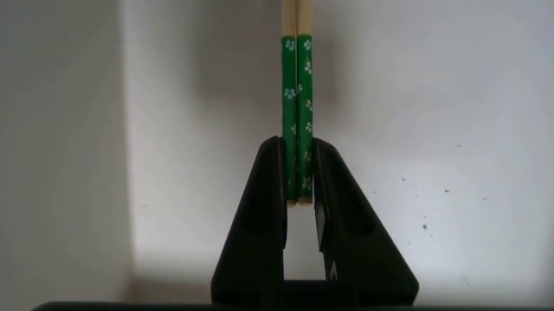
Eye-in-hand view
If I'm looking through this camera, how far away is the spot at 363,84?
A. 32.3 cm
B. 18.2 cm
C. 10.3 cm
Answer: B
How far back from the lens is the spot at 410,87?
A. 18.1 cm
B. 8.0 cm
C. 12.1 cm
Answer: A
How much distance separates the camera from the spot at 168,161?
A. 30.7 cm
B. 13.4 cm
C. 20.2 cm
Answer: C
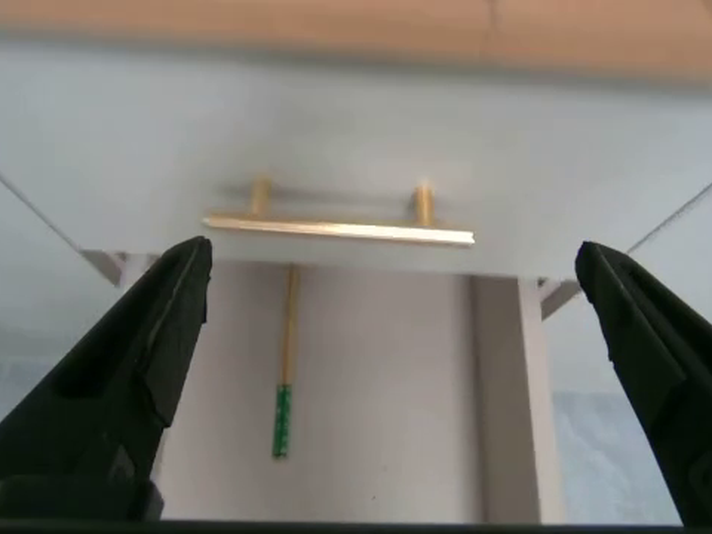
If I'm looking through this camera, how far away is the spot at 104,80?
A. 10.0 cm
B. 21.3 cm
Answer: B
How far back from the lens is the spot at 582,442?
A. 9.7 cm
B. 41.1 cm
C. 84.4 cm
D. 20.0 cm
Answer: C
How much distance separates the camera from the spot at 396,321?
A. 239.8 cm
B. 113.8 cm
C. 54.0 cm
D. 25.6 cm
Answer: C
